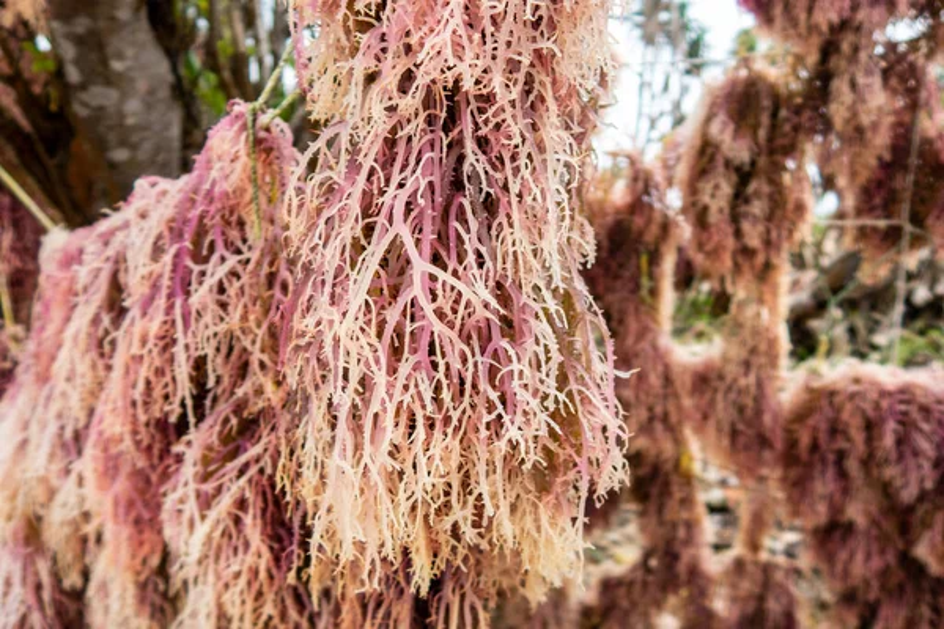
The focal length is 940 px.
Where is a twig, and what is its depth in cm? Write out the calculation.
Location: (905, 231)
Endpoints: (892, 364), (921, 80)
Apparent size = √((921 - 892)² + (364 - 80)²) = 285 px
Physical size ≈ 40.0 cm
Distance = focal length · physical size / apparent size = 940 · 40.0 / 285 = 131.9 cm
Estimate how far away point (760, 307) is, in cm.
122.1
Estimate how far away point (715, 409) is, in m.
1.239
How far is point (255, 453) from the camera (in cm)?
76.3
